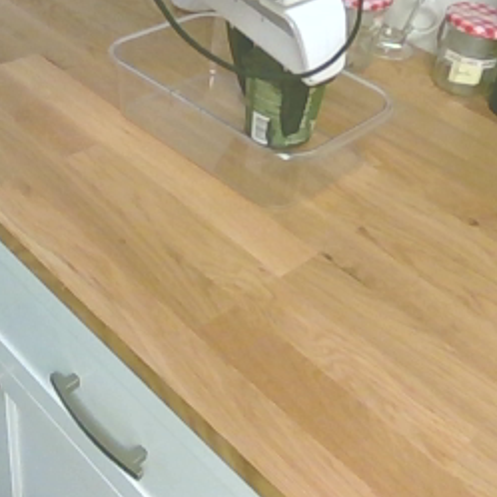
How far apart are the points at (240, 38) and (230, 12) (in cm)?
3.2
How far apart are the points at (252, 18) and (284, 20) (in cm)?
5.4
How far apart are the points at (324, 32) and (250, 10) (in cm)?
9.7
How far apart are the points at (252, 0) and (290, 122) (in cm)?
12.8
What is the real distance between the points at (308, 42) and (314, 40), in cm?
0.6
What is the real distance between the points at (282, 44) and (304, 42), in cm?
4.7
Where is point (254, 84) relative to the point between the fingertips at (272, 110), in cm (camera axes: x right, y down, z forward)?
-1.8, -2.9, 1.3
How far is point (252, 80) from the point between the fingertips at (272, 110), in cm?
3.9
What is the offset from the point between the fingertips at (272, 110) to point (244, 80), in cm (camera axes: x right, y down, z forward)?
-2.9, -3.2, 0.3
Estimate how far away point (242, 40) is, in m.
0.782
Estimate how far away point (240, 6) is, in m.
0.733
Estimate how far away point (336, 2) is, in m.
0.645
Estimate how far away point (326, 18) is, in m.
0.643
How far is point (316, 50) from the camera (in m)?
0.652
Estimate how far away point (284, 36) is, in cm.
68.2
